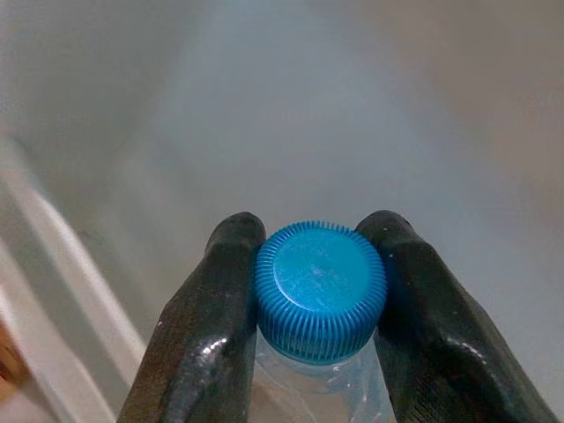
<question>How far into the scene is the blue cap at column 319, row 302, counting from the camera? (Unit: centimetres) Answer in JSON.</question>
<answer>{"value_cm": 6.9}</answer>
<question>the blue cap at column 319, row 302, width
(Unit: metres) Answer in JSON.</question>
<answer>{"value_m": 0.026}</answer>
